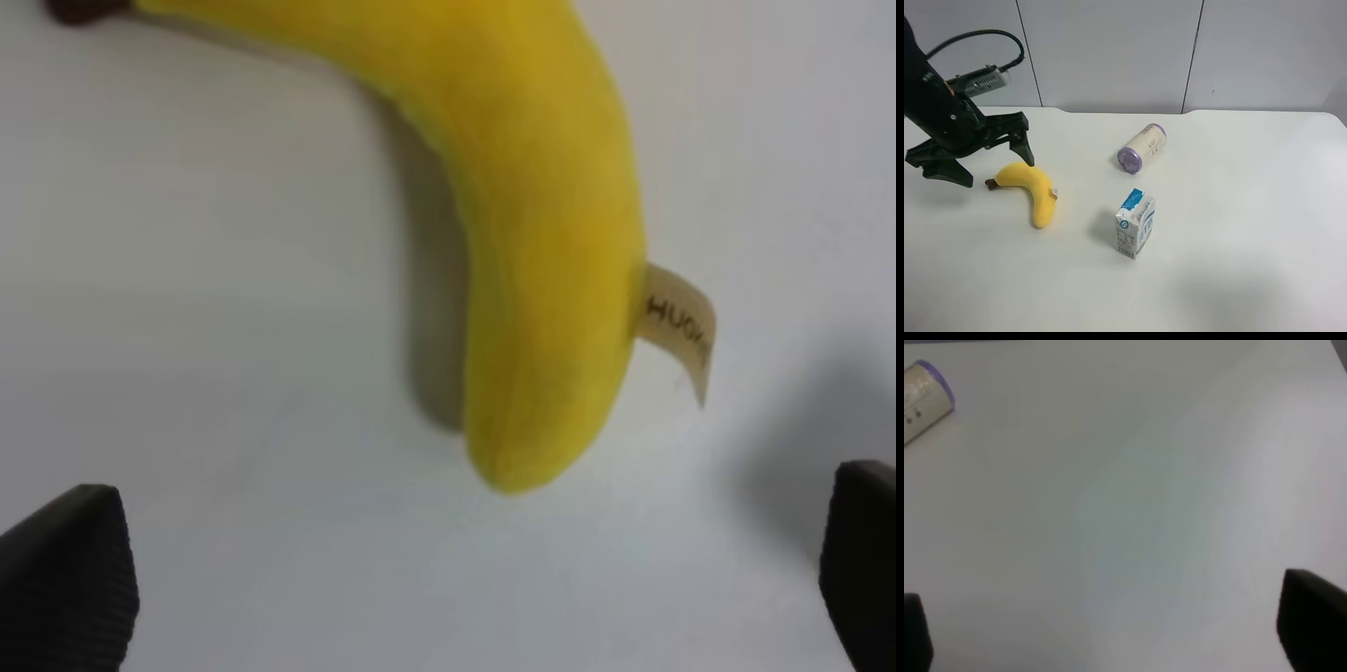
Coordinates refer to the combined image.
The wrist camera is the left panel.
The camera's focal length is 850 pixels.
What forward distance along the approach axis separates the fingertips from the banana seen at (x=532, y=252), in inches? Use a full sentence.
The forward distance from the fingertips along the tool axis to the banana seen at (x=532, y=252) is 3.4 inches.
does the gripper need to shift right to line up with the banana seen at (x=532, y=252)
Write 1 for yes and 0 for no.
1
